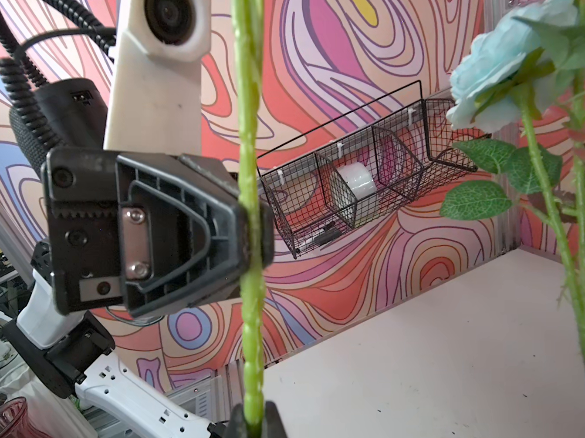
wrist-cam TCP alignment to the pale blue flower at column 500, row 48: Right by 6.1 inches, up by 4.4 inches
